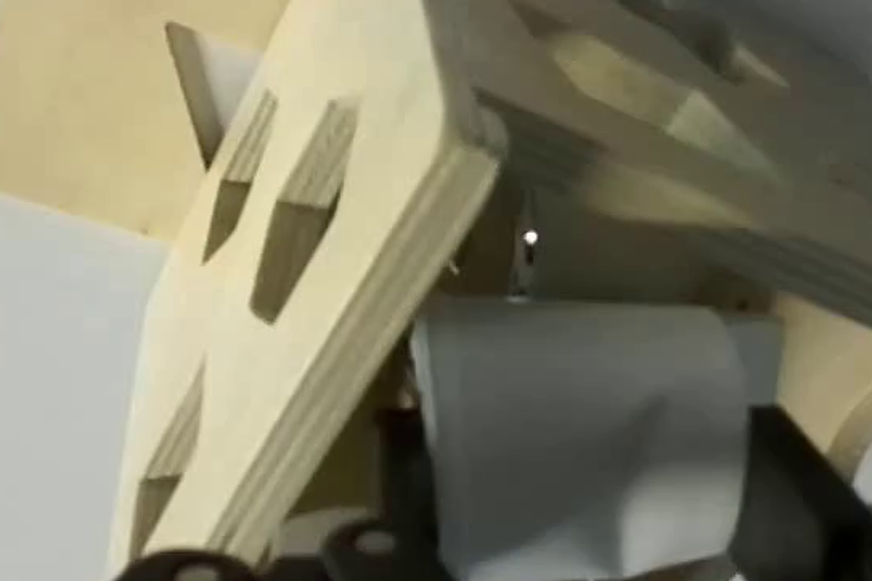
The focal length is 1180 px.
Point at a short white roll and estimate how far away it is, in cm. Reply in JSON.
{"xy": [582, 443], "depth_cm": 15.7}
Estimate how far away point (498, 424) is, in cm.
15.4
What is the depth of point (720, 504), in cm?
15.8
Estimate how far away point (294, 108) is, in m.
0.203
